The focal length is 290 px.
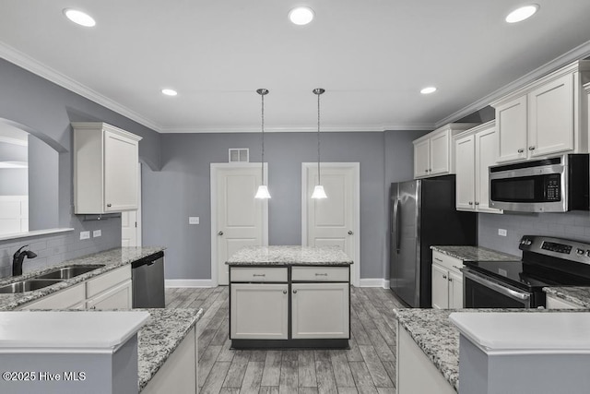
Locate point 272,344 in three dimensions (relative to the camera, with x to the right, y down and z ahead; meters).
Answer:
(-0.22, 1.45, 2.88)

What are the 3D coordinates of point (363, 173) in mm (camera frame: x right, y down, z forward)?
(1153, -402, 4914)

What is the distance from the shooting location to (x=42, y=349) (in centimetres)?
65

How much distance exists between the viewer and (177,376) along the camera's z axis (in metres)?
1.18

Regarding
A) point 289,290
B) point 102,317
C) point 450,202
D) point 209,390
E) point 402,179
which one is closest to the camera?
point 102,317

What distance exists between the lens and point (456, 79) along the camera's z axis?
2928 millimetres

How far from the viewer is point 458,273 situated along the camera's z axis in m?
3.04

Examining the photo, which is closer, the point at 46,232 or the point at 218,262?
the point at 46,232

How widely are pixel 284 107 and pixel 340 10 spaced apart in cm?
204

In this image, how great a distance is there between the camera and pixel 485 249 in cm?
342

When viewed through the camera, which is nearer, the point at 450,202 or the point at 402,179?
the point at 450,202

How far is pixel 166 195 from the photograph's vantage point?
4.98 metres

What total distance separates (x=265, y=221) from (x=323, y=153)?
1508 millimetres

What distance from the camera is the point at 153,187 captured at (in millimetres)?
4988

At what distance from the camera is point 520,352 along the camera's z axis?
69cm

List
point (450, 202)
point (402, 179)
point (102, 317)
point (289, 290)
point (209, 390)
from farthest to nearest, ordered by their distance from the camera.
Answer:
point (402, 179) → point (450, 202) → point (289, 290) → point (209, 390) → point (102, 317)

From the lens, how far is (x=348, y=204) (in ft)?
16.2

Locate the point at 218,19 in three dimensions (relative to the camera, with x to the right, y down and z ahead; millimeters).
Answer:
(-501, -1166, 1928)

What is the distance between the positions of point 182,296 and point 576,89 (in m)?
5.00

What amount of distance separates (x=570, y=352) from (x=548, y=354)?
0.05m

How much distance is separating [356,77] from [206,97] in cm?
173

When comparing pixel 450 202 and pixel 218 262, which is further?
pixel 218 262

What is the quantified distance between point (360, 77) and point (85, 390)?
293 centimetres
